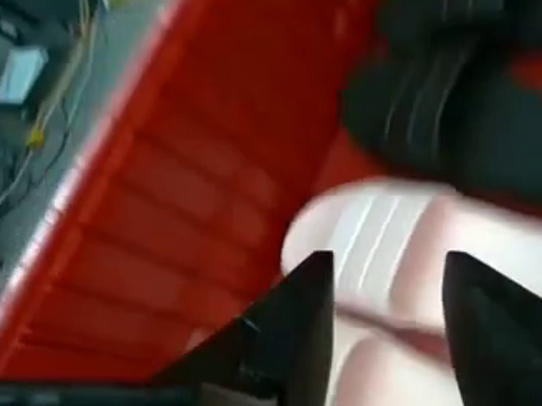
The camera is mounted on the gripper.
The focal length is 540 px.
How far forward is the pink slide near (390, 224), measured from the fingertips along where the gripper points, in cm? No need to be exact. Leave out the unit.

25

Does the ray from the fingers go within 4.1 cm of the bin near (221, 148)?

No.

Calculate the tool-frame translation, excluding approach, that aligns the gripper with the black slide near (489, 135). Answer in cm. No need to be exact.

right 10, down 5

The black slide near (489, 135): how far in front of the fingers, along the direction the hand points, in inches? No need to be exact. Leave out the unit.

12

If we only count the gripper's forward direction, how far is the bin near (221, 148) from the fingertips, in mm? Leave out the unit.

250

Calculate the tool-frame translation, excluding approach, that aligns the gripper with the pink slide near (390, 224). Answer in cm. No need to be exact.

right 2, down 10

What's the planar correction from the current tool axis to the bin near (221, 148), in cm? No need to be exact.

left 9, down 5

